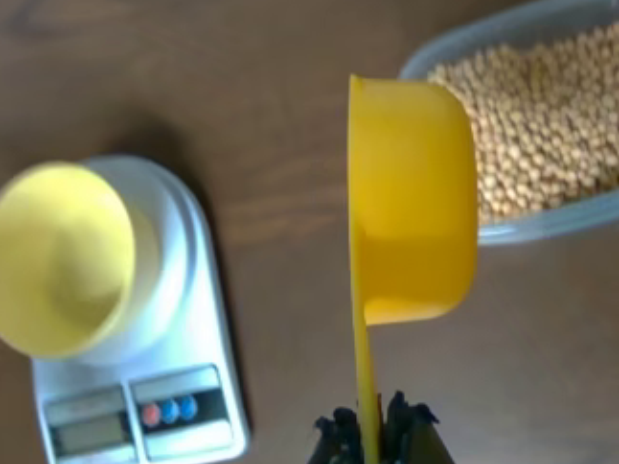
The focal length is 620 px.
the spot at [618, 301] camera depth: 353 mm.
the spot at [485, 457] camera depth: 366 mm.
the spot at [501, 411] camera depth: 367 mm.
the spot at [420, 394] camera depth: 385 mm.
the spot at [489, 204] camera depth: 323 mm.
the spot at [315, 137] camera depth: 438 mm.
